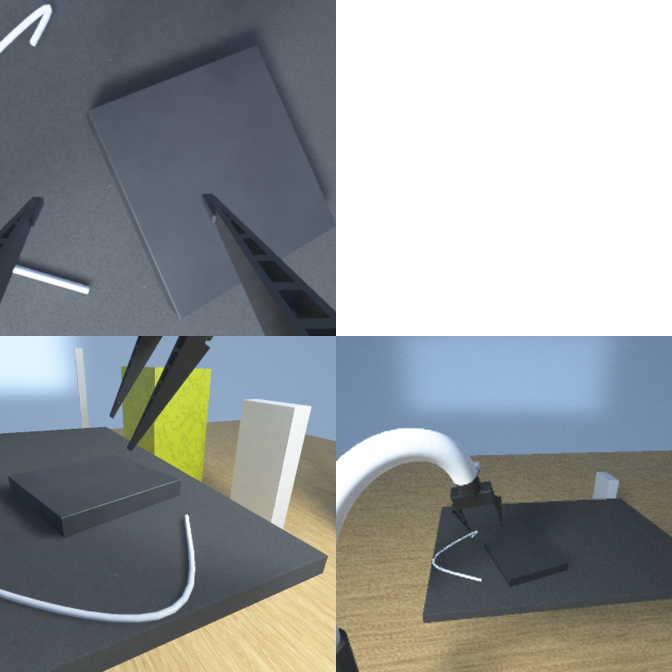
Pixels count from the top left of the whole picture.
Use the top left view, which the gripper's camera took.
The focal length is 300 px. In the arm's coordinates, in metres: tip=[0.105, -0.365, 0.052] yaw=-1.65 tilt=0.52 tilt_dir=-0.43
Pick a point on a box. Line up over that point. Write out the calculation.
Box: at (218, 153)
Spot straight below the gripper: (97, 194)
Error right in the picture ≈ 0.119 m
Error up in the picture ≈ 0.040 m
Picture right, in the arm's axes = (cos(yaw), sin(yaw)) = (cos(-1.65), sin(-1.65)) = (-0.079, -0.997)
Picture up, in the arm's axes = (-sin(yaw), cos(yaw)) = (0.997, -0.079)
Move = error right * picture right + error up * picture up = 0.119 * (-0.079, -0.997) + 0.040 * (0.997, -0.079) = (0.030, -0.122) m
Goal = tip + move = (0.105, -0.365) + (0.030, -0.122) = (0.135, -0.487) m
Distance to move = sqrt(0.030^2 + (-0.122)^2) = 0.126 m
Lined up to begin with (within 0.02 m)? 0.126 >= 0.02, so no
